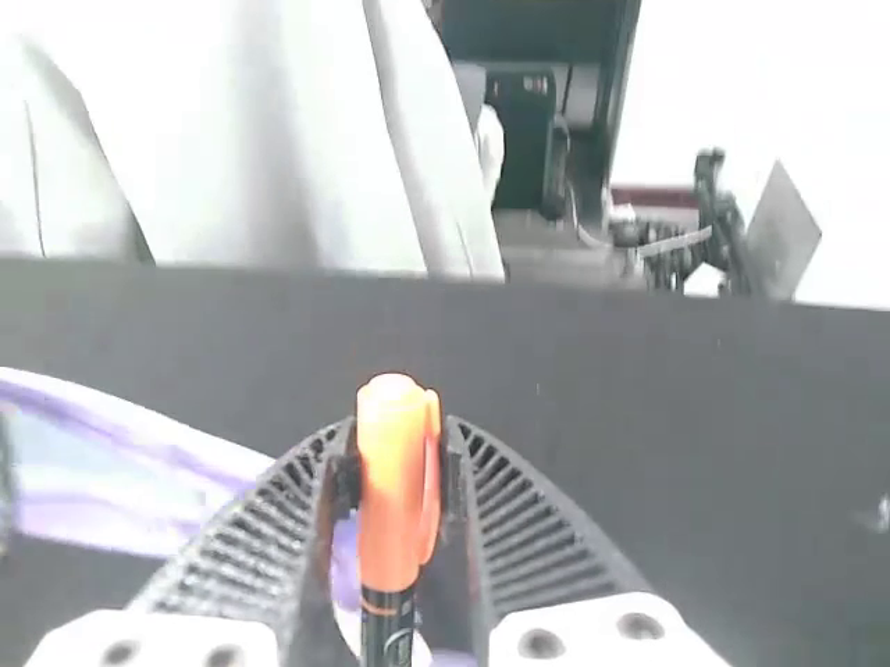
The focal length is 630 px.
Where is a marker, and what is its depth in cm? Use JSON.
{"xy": [397, 413], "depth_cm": 11.6}
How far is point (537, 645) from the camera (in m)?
0.076
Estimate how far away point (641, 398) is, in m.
0.375
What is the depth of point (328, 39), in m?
0.467
